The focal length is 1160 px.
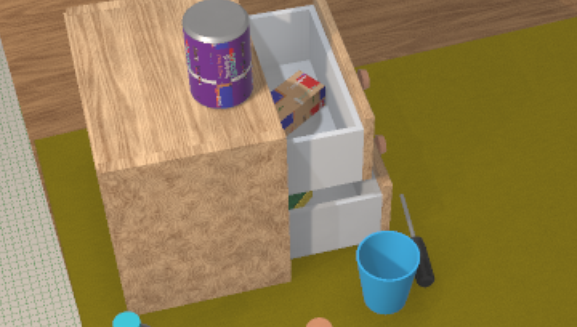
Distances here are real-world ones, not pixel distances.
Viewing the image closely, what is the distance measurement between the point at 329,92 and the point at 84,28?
1.038 ft

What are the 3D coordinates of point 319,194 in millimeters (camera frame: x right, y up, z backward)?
(43, -44, -1620)

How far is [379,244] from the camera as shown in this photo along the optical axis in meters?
1.49

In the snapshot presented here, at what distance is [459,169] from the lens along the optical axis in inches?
65.82

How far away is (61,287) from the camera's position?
2.65m

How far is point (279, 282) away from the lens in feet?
5.05

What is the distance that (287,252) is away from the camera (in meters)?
1.50

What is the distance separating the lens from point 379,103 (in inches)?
69.44

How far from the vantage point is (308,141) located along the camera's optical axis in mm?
1389

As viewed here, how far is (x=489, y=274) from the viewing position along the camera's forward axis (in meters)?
1.54

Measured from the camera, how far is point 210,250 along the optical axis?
1454 mm

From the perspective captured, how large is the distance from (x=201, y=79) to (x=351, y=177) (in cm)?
24.2

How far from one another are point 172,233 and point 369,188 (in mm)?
278

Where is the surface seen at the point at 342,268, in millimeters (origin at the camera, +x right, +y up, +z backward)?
(72, -141, -1557)

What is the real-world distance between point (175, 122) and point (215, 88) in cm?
6.2

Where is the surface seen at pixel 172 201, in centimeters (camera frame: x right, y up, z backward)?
(-13.5, -4.4, -136.9)

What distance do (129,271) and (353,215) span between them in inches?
11.66
